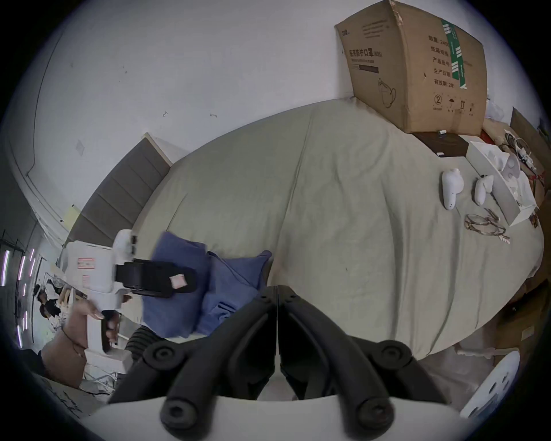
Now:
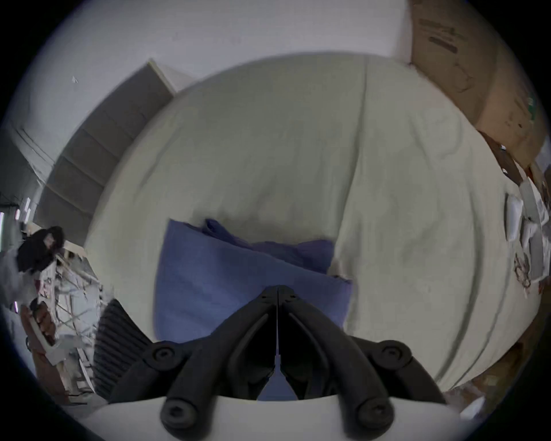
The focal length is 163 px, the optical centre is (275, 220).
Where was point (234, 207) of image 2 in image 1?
[223, 246]
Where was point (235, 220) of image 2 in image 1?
[224, 252]
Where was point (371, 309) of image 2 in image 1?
[297, 282]
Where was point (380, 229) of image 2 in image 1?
[297, 239]
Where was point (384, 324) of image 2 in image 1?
[308, 289]
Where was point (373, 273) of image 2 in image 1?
[295, 262]
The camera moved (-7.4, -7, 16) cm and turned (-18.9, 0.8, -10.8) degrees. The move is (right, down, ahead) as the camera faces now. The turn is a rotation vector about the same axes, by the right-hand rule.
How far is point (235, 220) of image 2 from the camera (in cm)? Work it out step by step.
Match in image 1: (224, 252)
Lens distortion: small
With the camera's turn undone = (224, 252) rotated by (18.9, -0.8, 10.8) degrees = (221, 188)
Disparity in y = 188 - 220 = -32 px
Pixels from centre = 188 - 220 = -32 px
Depth = (focal length * move down - pixels from centre * move ahead) / disparity = (163 * (-7) - (-32) * 16) / (-32) = (-1141 - (-512)) / (-32) = -629 / (-32) = 19.7 cm
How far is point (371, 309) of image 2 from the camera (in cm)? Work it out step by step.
Match in image 1: (297, 282)
Lens distortion: too large to triangulate
Depth: about 12.9 cm
